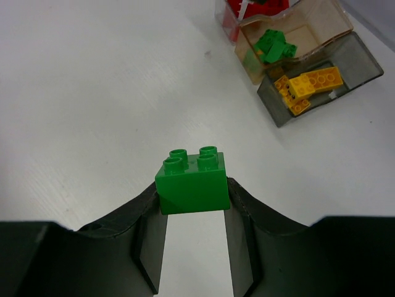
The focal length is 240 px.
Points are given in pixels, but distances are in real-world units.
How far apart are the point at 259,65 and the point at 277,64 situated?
0.026 meters

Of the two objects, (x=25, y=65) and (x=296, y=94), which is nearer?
(x=296, y=94)

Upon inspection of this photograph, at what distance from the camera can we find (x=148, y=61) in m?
0.413

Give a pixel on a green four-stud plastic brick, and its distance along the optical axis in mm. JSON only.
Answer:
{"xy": [192, 176], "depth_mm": 116}

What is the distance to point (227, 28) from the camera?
1.344ft

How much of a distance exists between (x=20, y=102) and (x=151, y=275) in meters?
0.420

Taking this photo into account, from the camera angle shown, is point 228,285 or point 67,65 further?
point 67,65

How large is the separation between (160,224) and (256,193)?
277mm

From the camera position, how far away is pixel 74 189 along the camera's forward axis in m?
0.365

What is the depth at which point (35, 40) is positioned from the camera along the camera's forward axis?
41.7 cm

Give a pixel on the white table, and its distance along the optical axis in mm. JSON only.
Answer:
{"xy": [92, 93], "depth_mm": 398}

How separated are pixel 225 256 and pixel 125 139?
0.230 meters

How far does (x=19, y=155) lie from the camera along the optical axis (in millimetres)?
374

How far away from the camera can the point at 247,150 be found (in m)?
0.384

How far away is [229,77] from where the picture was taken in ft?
1.345

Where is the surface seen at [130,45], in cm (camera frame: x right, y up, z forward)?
(-11.3, 17.5, 41.8)

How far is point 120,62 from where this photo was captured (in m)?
0.411

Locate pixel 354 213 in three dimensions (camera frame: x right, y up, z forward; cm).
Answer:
(24.1, -10.0, 36.5)

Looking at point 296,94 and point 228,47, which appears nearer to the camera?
point 296,94
